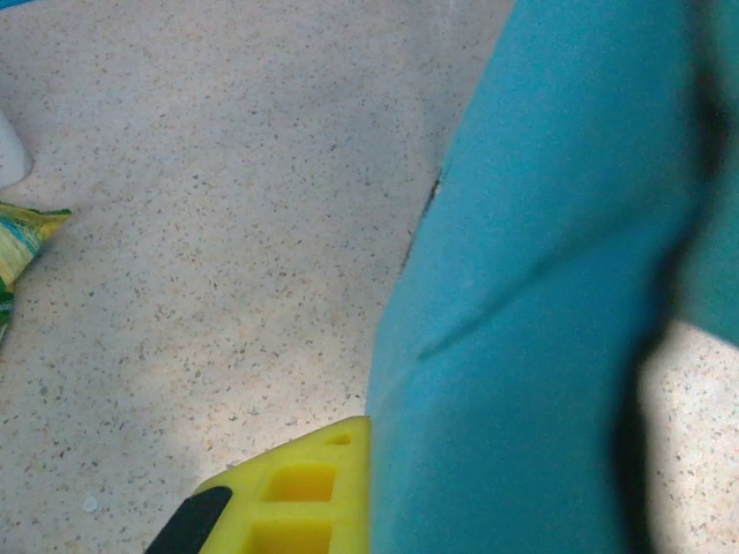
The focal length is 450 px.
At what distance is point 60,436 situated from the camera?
0.813 feet

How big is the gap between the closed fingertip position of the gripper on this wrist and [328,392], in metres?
0.188

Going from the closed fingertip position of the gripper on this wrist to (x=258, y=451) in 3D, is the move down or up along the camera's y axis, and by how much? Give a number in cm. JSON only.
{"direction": "down", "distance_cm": 6.6}

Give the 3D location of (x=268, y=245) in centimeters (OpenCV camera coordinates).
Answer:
(-7.1, -2.2, 31.7)

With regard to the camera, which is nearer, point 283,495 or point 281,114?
point 283,495

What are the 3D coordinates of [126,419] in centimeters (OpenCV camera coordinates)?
(-13.9, 8.2, 25.6)

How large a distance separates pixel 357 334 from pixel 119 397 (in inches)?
5.75

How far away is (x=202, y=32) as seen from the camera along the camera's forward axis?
408 millimetres

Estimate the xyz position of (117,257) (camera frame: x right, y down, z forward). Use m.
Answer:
(-0.169, -0.012, 0.299)

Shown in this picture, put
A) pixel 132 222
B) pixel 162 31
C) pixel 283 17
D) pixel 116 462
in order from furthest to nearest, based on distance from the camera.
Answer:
pixel 283 17, pixel 162 31, pixel 132 222, pixel 116 462

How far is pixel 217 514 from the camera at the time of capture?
5.7 cm

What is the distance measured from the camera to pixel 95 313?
0.923 ft

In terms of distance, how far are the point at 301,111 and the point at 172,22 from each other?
6.29 inches

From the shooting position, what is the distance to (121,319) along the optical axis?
28.1 centimetres

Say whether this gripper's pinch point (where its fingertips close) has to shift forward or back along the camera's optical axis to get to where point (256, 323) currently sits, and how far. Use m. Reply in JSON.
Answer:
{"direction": "forward", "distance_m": 0.197}

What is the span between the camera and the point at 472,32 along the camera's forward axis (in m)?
0.453

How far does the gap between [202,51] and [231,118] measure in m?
0.086

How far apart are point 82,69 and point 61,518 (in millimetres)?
340

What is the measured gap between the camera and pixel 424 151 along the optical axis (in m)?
0.372

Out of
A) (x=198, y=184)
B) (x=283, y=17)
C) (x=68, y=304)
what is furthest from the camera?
(x=283, y=17)

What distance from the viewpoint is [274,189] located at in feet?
1.110

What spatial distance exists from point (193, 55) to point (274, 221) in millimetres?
189

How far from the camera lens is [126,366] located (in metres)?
0.269

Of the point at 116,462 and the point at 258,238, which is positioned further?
the point at 258,238

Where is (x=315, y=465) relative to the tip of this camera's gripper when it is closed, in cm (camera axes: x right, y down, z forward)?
(-1.0, -0.4, -2.2)

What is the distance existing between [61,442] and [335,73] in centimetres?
34.6
